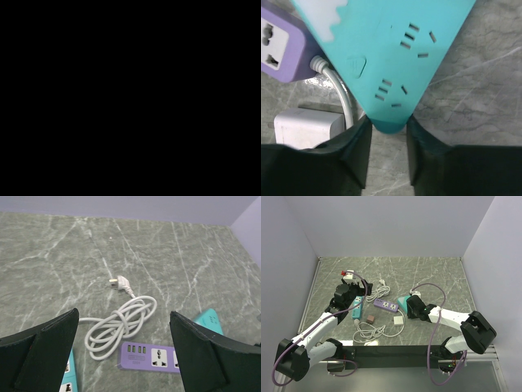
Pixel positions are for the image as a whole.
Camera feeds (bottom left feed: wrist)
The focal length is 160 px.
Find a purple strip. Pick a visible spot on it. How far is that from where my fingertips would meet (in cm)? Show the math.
Where the fingertips would meet: at (123, 314), depth ≈ 14.9 cm
Purple strip: at (149, 356), depth ≈ 31.2 cm
Forward = object depth − fingertip depth = 31.2 − 14.9 = 16.3 cm
Right of the fingertips ≈ 4.3 cm
Down from the fingertips ≈ 10.3 cm
Total distance = √(forward² + right² + down²) = √(16.3² + 4.3² + 10.3²) = 19.8 cm
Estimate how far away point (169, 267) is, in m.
0.493
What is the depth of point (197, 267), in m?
0.535
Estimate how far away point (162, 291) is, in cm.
44.0
